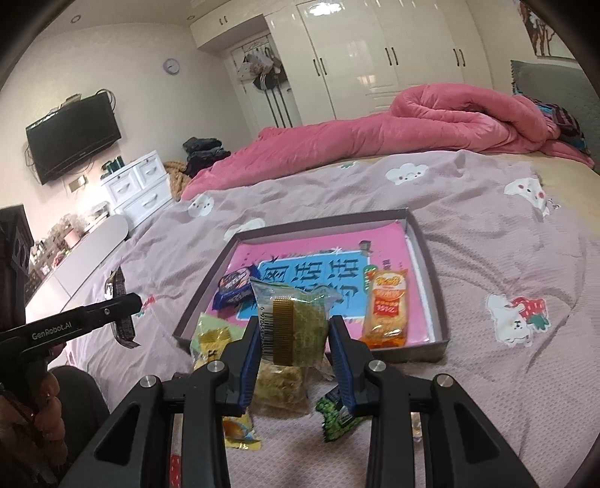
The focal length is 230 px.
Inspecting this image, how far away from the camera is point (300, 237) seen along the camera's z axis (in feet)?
1.253

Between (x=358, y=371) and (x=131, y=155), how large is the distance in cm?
216.4

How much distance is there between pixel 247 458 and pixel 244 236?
1.140ft

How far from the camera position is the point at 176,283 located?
15.55 inches

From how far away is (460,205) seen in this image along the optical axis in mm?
298

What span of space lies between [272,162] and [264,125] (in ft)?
9.531

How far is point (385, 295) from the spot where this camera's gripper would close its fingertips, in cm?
12.3

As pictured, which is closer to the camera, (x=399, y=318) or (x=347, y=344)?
(x=347, y=344)

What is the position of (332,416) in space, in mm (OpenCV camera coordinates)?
(28, 124, 155)

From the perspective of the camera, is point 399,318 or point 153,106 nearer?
point 399,318

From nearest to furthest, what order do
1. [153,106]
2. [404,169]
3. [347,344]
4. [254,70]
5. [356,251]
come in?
[347,344] < [356,251] < [404,169] < [153,106] < [254,70]

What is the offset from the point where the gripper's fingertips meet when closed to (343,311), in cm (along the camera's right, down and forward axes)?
(5.0, 1.6, 11.8)

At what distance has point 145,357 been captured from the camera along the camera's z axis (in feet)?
0.856

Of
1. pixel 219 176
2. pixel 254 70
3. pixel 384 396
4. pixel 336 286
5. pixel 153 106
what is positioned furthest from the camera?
pixel 254 70

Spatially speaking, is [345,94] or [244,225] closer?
[244,225]

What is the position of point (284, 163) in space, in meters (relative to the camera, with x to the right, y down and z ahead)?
(-0.042, -0.324, 0.705)

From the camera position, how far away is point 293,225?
0.379 meters

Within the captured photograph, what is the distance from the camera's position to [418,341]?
187 mm

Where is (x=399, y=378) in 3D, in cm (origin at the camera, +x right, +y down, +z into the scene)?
(3.5, 3.9, 6.6)

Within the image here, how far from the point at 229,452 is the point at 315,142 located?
2.611 ft

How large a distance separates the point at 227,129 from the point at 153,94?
1.241m

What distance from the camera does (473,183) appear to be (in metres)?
0.330

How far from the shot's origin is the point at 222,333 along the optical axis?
7.35 inches

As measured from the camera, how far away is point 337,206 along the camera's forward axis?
418mm

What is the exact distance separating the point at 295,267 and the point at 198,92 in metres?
2.892

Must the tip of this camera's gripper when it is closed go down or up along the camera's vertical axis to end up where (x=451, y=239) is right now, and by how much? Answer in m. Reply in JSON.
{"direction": "up", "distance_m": 0.067}

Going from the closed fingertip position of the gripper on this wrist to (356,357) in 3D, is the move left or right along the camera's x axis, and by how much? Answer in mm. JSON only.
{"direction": "right", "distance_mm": 21}
